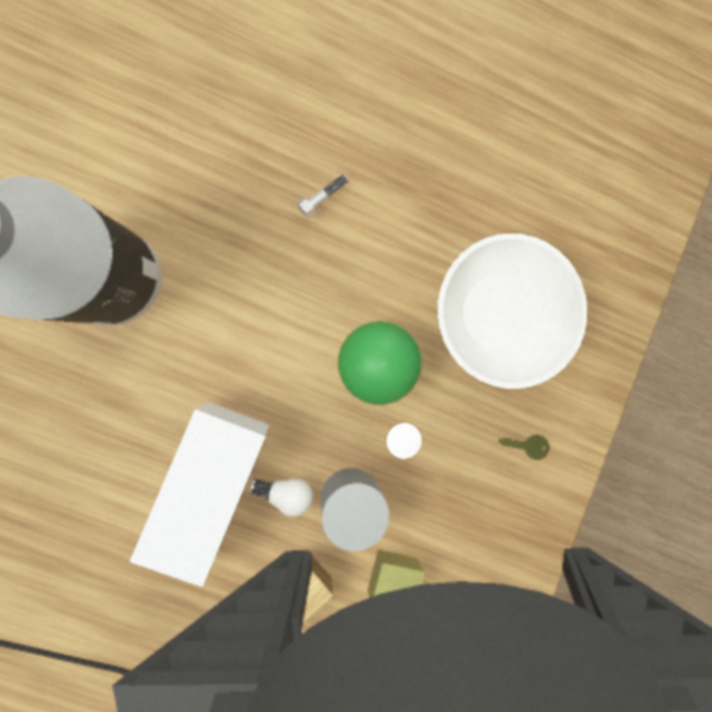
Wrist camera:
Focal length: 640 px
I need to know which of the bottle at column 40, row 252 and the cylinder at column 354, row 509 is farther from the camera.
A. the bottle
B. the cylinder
B

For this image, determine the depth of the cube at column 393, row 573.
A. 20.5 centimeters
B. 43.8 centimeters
B

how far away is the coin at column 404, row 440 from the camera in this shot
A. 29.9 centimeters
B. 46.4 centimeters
B

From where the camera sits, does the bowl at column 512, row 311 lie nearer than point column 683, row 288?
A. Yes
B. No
A

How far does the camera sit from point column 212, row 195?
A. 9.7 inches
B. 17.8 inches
B

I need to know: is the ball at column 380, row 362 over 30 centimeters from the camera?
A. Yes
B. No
A

